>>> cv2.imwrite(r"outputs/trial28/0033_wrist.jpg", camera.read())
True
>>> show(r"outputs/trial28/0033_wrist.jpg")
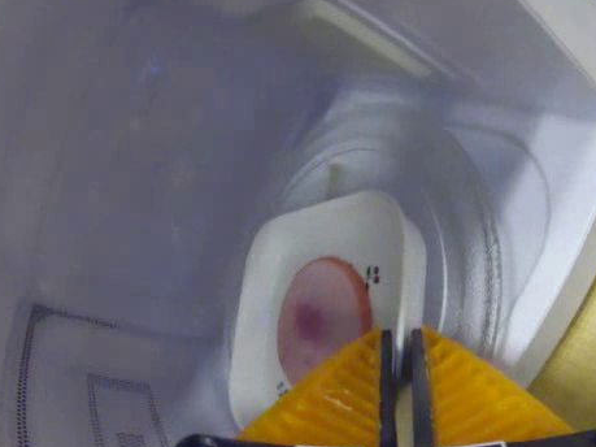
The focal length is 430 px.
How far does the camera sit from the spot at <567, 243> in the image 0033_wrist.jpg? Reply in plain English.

The distance from the camera to the spot at <567, 243> in the image 0033_wrist.jpg is 128 mm.

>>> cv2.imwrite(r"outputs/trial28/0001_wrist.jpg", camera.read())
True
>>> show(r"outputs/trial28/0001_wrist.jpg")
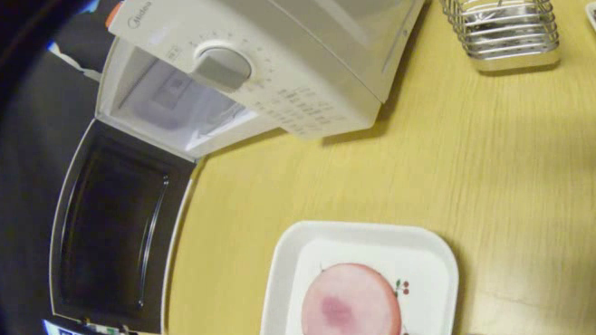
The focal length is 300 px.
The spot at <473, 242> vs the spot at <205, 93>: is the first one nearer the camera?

yes

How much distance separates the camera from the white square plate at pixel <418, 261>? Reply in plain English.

The camera is separated from the white square plate at pixel <418, 261> by 151 mm.

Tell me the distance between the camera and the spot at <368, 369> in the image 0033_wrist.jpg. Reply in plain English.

The photo places the spot at <368, 369> in the image 0033_wrist.jpg at a depth of 115 mm.

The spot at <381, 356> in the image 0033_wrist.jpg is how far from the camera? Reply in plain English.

The photo places the spot at <381, 356> in the image 0033_wrist.jpg at a depth of 124 mm.

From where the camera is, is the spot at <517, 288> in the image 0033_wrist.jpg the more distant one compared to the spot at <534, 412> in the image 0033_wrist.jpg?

yes

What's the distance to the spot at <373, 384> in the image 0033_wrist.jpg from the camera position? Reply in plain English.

The camera sees the spot at <373, 384> in the image 0033_wrist.jpg at a depth of 107 mm.

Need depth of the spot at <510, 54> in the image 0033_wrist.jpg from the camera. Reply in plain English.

Measured from the camera, the spot at <510, 54> in the image 0033_wrist.jpg is 106 mm away.

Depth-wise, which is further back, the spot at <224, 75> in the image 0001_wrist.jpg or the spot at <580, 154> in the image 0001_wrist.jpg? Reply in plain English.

Ranking the spot at <224, 75> in the image 0001_wrist.jpg and the spot at <580, 154> in the image 0001_wrist.jpg by depth, the farther comes out as the spot at <224, 75> in the image 0001_wrist.jpg.

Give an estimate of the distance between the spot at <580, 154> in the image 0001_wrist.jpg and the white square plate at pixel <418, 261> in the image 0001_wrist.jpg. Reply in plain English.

The 3D distance between the spot at <580, 154> in the image 0001_wrist.jpg and the white square plate at pixel <418, 261> in the image 0001_wrist.jpg comes to 128 mm.

